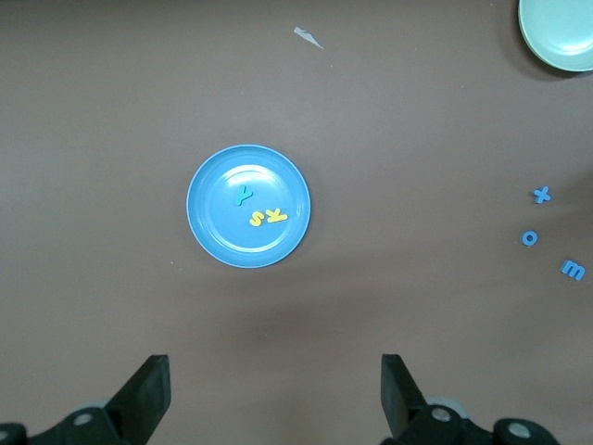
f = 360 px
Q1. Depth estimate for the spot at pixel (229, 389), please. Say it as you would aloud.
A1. Sixty-three centimetres.

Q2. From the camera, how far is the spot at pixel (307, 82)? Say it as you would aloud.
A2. Fifty-eight centimetres.

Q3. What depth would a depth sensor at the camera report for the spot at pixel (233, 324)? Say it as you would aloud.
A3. Sixty-two centimetres.

